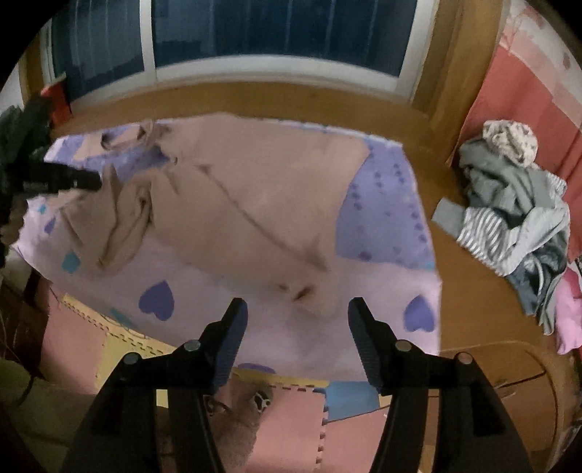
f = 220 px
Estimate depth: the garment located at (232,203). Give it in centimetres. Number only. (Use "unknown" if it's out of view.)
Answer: 24.7
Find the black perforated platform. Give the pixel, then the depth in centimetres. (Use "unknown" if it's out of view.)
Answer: unknown
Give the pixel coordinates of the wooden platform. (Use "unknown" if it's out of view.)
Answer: (454,291)
